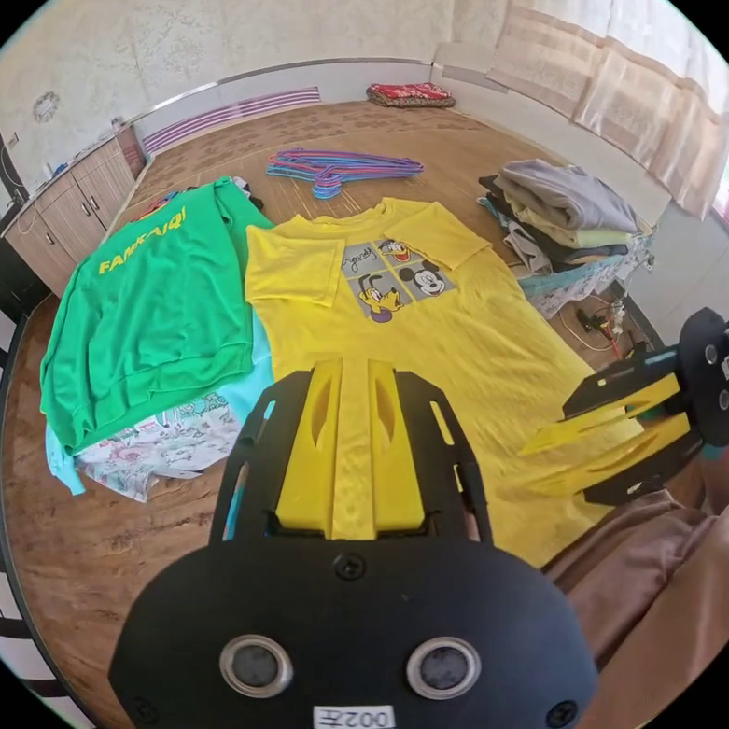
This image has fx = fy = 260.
Looking at this photo, is the spot at pixel [411, 210] or the patterned cloth at pixel [161, 451] farther from where the picture was taken? -> spot at pixel [411, 210]
I want to know how far the green shirt at pixel [155, 304] is from the camera. (Unit: m) Digits only. -> 0.485
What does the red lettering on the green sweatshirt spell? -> The lettering is yellow, not red; it appears to read FAMKAIQI
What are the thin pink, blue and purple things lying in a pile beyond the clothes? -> Clothes hangers
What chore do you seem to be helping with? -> Folding clothes
Estimate how far the patterned cloth at pixel [161, 451] lies from the green shirt at pixel [155, 304] in the physical scene. (Unit: m) Digits only. -> 0.358
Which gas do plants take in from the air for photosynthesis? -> Carbon dioxide
